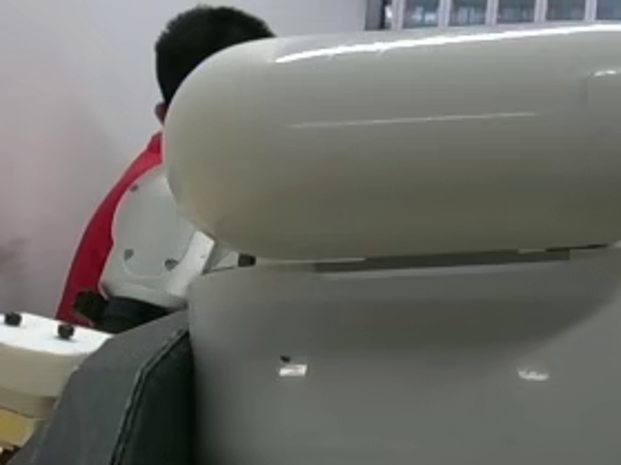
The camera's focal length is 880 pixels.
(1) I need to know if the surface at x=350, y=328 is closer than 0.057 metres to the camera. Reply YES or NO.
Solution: NO
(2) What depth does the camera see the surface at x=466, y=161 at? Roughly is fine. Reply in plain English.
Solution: Roughly 0.08 metres from the viewpoint.
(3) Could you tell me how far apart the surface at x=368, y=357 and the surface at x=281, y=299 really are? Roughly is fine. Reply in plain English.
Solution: 0.01 metres
